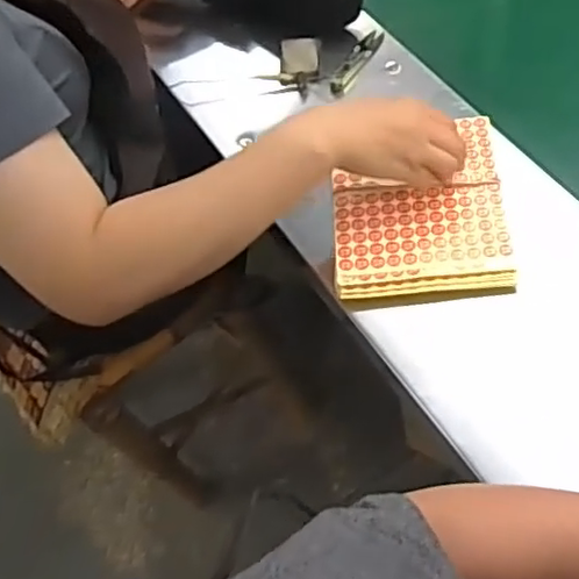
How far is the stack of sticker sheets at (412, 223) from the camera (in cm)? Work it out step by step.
Endpoints: (456, 119), (456, 293)
Real size ≈ 16.2 cm
Size in pixels = 293 - 119 = 174 px
Focal length ≈ 710 px
Depth = focal length · real size / size in pixels = 710 · 16.2 / 174 = 66.1 cm
